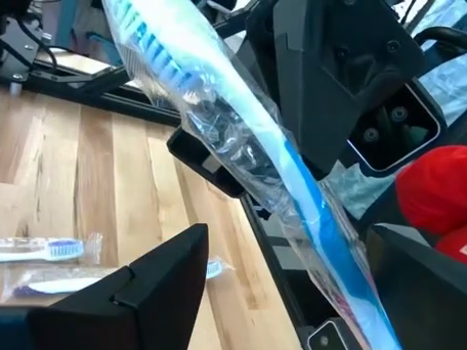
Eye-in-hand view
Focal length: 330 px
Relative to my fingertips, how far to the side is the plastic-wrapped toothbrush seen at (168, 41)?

Looks like 3.3 cm to the left.

